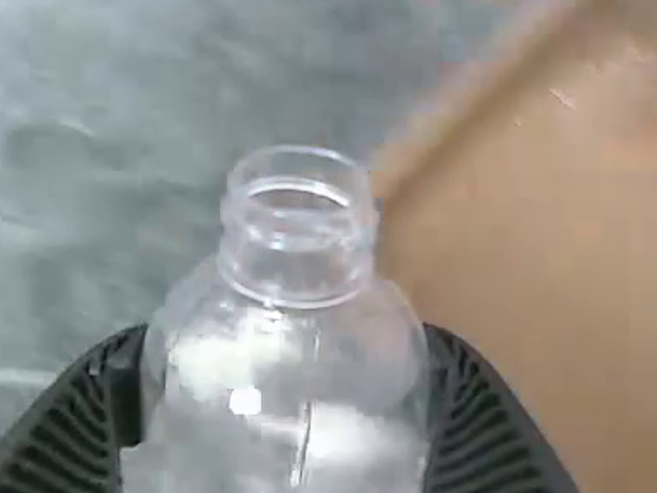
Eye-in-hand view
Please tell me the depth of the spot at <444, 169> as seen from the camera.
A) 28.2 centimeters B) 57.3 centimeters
A

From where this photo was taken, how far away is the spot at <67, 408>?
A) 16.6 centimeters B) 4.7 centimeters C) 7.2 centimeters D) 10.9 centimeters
D

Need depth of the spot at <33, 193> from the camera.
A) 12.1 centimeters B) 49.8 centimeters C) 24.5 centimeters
C

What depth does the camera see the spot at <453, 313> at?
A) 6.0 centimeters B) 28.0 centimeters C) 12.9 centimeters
B

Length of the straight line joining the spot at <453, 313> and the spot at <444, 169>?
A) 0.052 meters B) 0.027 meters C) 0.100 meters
A

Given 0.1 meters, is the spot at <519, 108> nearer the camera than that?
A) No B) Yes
A

